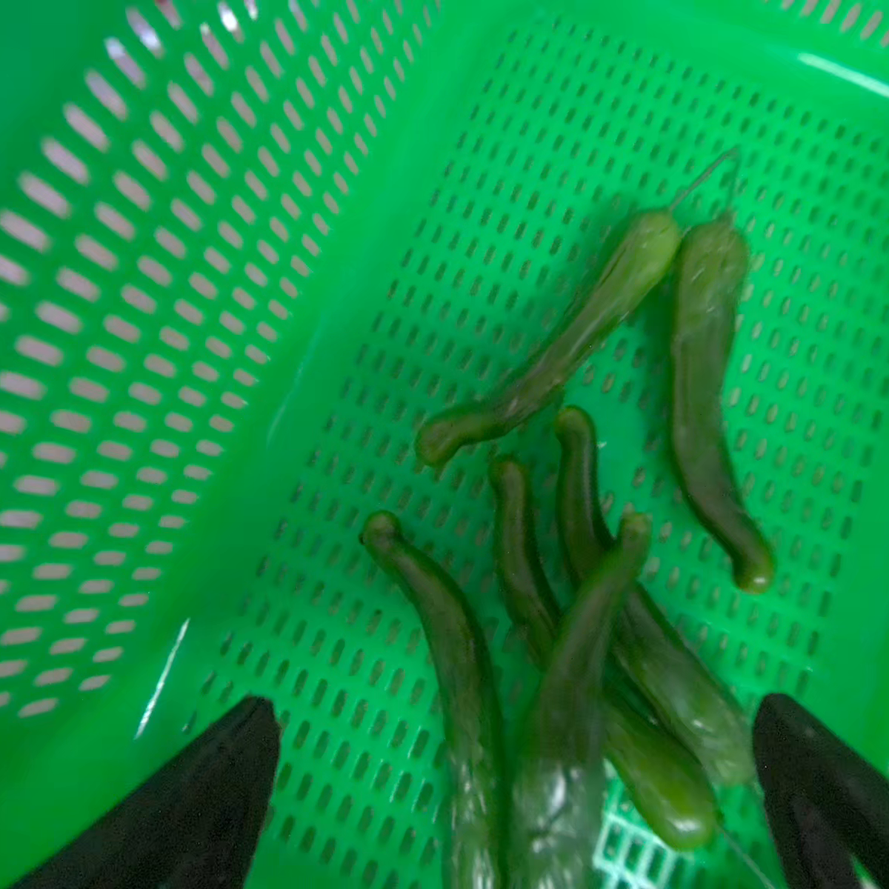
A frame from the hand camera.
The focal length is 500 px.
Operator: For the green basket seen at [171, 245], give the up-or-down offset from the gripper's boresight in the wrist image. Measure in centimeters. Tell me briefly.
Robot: Around 7.4 cm up, I think.
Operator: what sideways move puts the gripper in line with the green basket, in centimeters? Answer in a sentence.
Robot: My estimate is 7.7 cm to the left.
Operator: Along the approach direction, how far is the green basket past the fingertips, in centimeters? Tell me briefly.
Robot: Estimated 5.9 cm.
